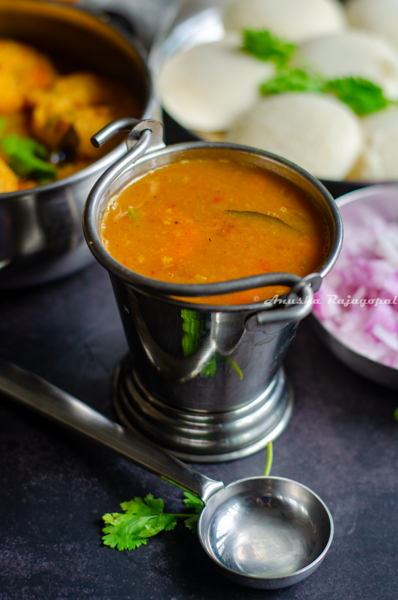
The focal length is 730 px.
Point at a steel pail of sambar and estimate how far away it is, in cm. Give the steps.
Pixel: (220, 341)
Opposite edges: (158, 122), (220, 458)
Size in pixels = sqrt((220 - 158)^2 + (458 - 122)^2) = 342 px
Physical size: about 11.3 cm
Depth = focal length * physical size / size in pixels = 730 * 11.3 / 342 = 24.1 cm
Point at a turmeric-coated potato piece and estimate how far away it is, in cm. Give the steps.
Pixel: (75, 109)
Opposite edges: (32, 122), (131, 96)
Size in pixels = sqrt((131 - 32)^2 + (122 - 96)^2) = 102 px
Physical size: about 4.8 cm
Depth = focal length * physical size / size in pixels = 730 * 4.8 / 102 = 34.4 cm
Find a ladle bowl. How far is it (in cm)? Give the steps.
Pixel: (266, 531)
Opposite edges: (198, 526), (332, 534)
Size in pixels = sqrt((332 - 198)^2 + (534 - 526)^2) = 134 px
Physical size: about 4.4 cm
Depth = focal length * physical size / size in pixels = 730 * 4.4 / 134 = 24.0 cm
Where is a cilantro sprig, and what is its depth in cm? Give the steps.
Pixel: (154, 517)
Opposite edges: (102, 539), (272, 465)
Size in pixels = sqrt((272 - 102)^2 + (539 - 465)^2) = 185 px
Physical size: about 6.2 cm
Depth = focal length * physical size / size in pixels = 730 * 6.2 / 185 = 24.5 cm
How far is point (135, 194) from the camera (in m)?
0.244
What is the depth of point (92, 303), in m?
0.315
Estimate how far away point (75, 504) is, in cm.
25.1
